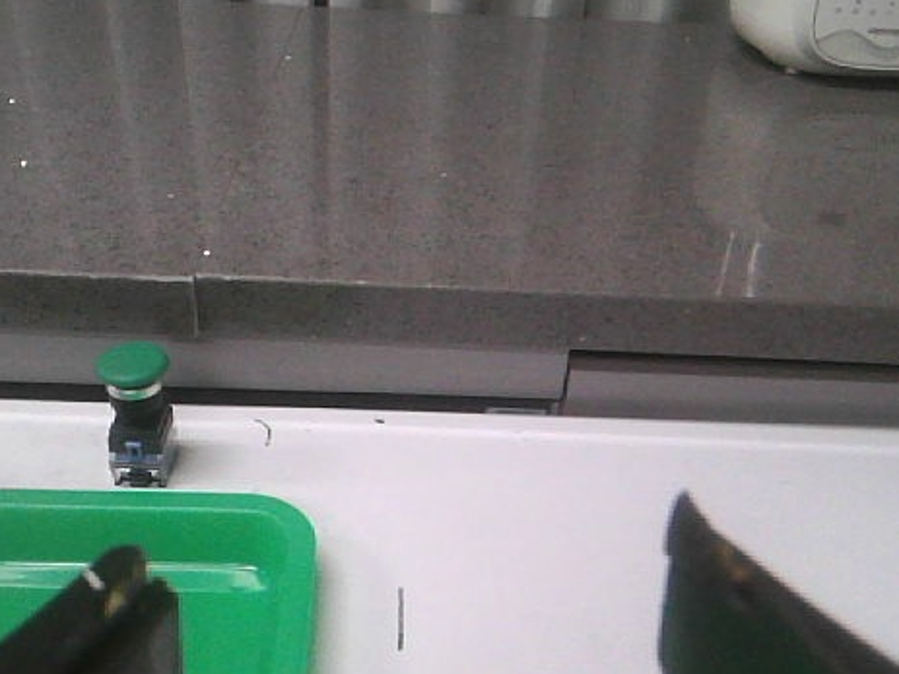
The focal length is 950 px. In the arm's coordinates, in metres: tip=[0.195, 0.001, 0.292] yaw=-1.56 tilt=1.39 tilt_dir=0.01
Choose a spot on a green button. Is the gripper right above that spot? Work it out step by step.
Green button: at (134, 410)
Where the gripper would land: below the image
Gap right in the image ≈ -0.143 m
Gap up in the image ≈ 0.337 m
Image right, in the arm's axes = (cos(yaw), sin(yaw)) = (cos(-1.56), sin(-1.56)) = (0.011, -1.000)
Image up, in the arm's axes = (-sin(yaw), cos(yaw)) = (1.000, 0.011)
Move = gap right * image right + gap up * image up = -0.143 * (0.011, -1.000) + 0.337 * (1.000, 0.011) = (0.335, 0.147) m
New position = tip + move = (0.195, 0.001) + (0.335, 0.147) = (0.530, 0.148) m
Distance to move = sqrt(0.335^2 + 0.147^2) = 0.366 m
Lined up (within 0.02 m)? 0.366 >= 0.02, so no
